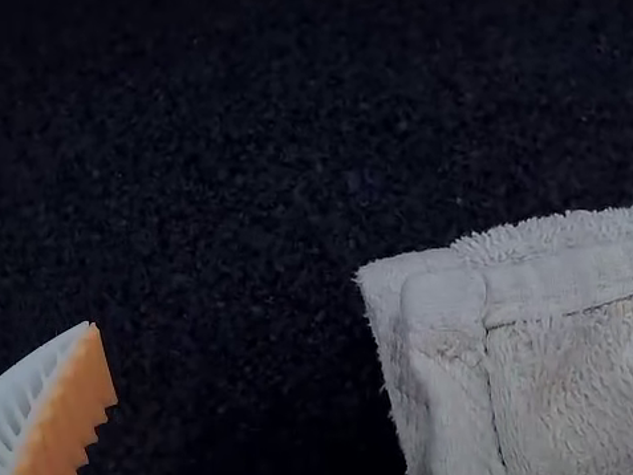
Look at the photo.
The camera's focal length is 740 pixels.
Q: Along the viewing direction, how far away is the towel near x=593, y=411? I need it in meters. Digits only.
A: 0.131
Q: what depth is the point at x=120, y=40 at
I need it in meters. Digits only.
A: 0.186
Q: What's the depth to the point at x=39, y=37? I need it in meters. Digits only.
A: 0.189
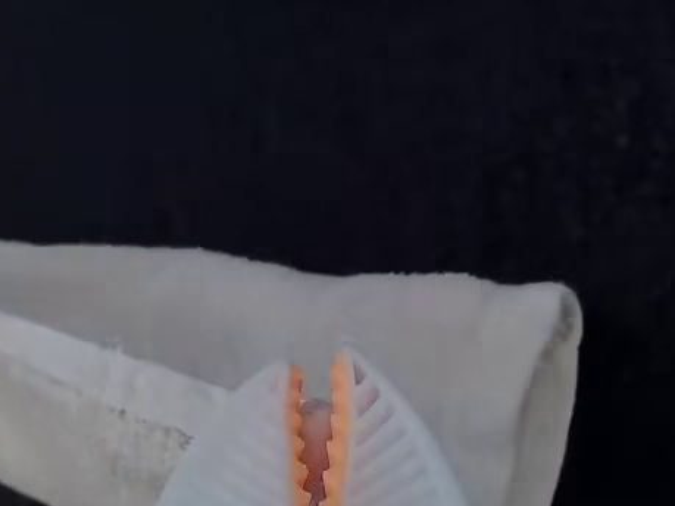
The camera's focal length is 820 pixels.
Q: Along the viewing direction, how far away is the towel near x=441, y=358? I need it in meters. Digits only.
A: 0.204
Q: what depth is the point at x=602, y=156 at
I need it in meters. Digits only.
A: 0.213
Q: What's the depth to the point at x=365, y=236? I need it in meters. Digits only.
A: 0.247
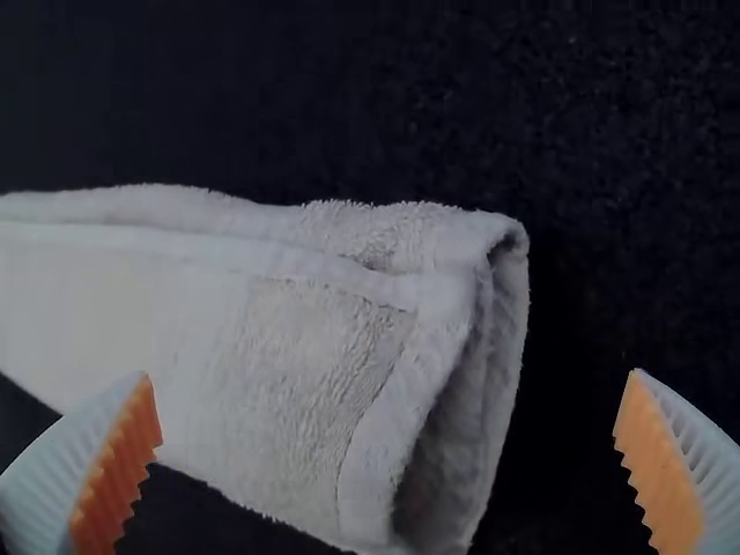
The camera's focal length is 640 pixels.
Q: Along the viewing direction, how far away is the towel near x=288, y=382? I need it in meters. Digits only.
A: 0.144
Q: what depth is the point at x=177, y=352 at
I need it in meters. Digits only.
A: 0.172
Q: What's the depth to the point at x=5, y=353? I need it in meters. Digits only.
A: 0.253
